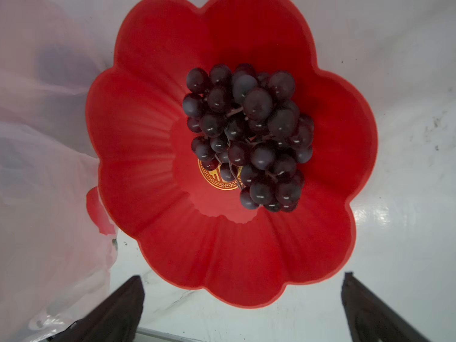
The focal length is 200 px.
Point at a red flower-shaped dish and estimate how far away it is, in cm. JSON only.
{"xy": [241, 251], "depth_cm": 22.2}
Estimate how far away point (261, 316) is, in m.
0.27
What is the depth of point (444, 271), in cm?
18.7
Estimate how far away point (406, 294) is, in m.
0.20
